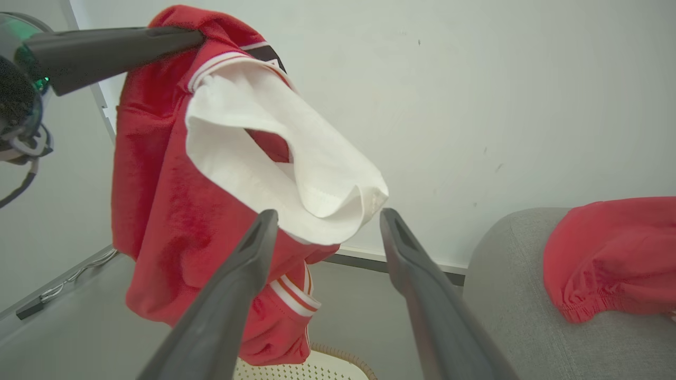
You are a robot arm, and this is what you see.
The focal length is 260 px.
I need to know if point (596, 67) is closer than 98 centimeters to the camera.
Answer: Yes.
